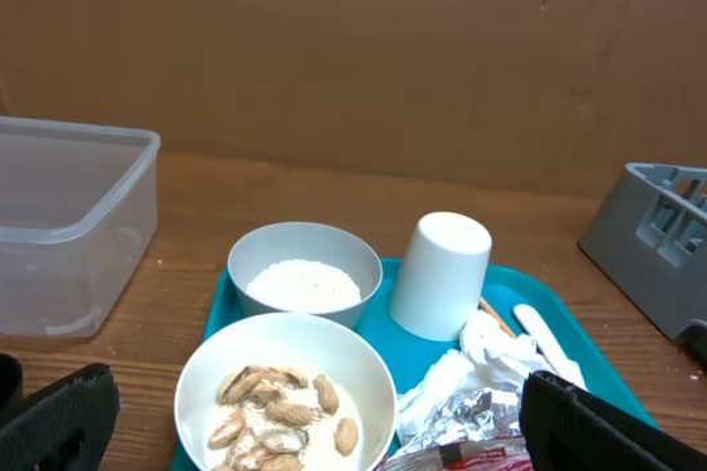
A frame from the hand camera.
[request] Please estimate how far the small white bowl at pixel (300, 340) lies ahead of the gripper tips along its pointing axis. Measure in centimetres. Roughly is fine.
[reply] 15 centimeters
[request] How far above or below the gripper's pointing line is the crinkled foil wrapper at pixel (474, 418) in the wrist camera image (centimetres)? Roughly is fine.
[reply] down by 13 centimeters
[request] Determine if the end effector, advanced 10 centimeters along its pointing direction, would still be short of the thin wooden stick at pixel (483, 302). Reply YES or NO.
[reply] YES
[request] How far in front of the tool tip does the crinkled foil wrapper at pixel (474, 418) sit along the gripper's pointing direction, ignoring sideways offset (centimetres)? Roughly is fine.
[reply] 11 centimeters
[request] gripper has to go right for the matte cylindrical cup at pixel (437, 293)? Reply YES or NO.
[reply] YES
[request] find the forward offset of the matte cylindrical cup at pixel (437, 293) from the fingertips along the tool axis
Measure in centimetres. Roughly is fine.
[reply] 20 centimeters
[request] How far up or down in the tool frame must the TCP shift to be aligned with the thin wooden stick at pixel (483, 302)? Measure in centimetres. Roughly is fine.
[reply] down by 14 centimeters
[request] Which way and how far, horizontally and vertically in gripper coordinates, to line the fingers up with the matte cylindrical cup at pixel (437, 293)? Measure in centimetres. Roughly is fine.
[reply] right by 9 centimeters, down by 11 centimeters
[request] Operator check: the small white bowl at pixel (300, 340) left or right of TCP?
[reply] left
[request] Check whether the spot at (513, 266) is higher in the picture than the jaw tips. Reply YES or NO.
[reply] YES
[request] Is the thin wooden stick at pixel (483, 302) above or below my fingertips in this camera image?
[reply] above
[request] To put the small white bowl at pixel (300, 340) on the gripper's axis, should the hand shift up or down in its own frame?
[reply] down
